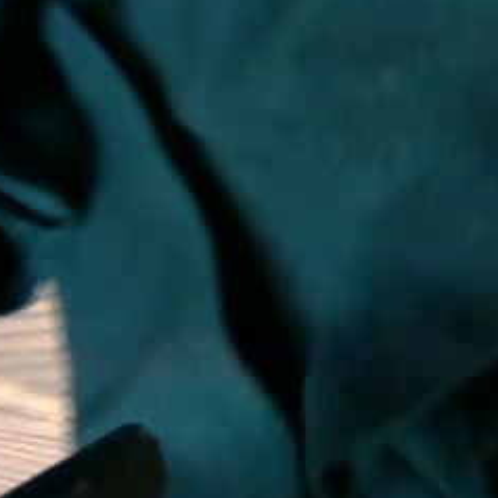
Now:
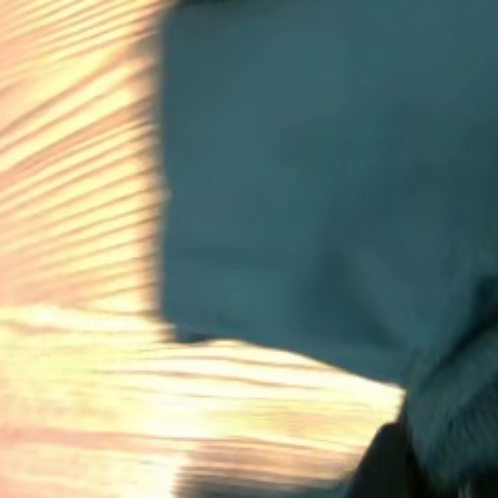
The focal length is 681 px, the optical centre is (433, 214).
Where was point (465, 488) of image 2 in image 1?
on the gripper
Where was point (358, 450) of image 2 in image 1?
out of view
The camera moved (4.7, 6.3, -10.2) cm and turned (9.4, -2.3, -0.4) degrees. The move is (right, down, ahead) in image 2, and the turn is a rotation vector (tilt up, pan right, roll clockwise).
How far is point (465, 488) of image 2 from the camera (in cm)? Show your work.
In image 1: it moves with the camera, so can't triangulate
Depth ≈ 7.3 cm
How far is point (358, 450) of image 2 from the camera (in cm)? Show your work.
In image 1: out of view, so can't triangulate
Depth ≈ 29.2 cm
